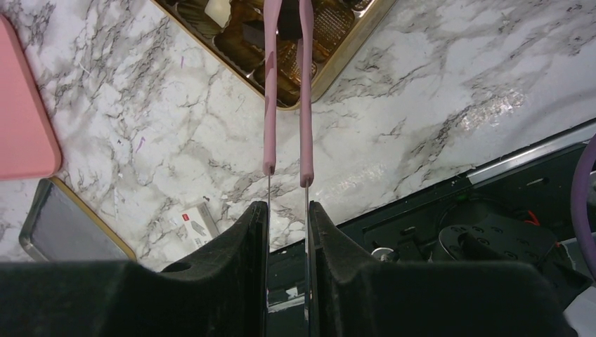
**Who is nearer to the camera, point (256, 34) or point (221, 184)? Format: JSON**
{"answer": "point (256, 34)"}

**Estimate the true distance between point (566, 168) and point (471, 201). (Unit: meters) Format: JSON**
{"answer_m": 0.073}

**I'm trying to figure out if point (566, 168) or point (285, 267) is closer to the camera. Which? Format: JSON**
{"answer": "point (566, 168)"}

**How far does point (549, 168) sit from point (285, 267) (meters)? Format: JSON**
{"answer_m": 0.271}

**depth of point (112, 237)
(Unit: meters) Format: JSON**
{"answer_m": 0.432}

**Please give distance of point (112, 237) from point (256, 34). (Unit: meters) Format: JSON**
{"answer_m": 0.360}

